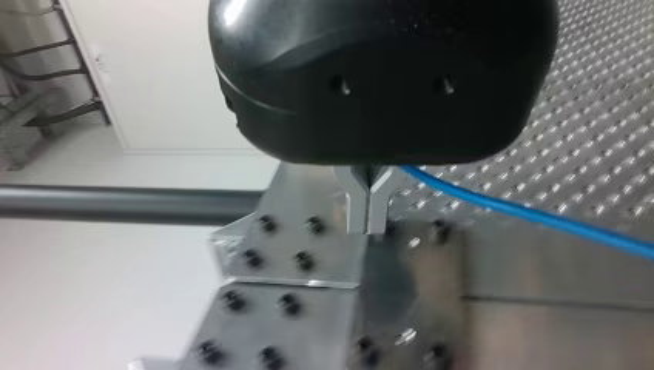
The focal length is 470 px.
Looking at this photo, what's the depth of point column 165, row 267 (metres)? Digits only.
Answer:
1.272
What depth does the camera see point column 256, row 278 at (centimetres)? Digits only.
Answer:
25.1
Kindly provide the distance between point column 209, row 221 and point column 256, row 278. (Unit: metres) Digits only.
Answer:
0.129
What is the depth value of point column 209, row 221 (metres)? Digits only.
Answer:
0.364
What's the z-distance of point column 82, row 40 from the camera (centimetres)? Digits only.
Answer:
150.8
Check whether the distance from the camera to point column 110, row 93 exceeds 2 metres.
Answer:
no
